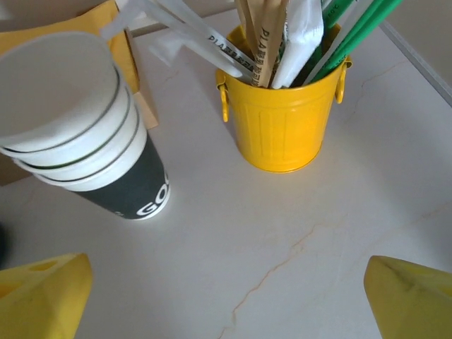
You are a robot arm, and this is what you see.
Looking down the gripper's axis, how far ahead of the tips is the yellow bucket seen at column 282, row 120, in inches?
Approx. 5.5 inches.

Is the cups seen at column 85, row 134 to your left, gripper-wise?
Yes.

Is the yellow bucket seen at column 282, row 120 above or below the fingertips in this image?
The yellow bucket seen at column 282, row 120 appears above the fingertips in the image.

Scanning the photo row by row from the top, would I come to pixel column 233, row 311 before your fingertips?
No.

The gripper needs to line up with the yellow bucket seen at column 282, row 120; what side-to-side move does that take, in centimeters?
Close to 4.2 centimeters to the right.

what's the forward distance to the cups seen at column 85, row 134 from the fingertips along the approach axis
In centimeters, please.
Close to 7.8 centimeters.

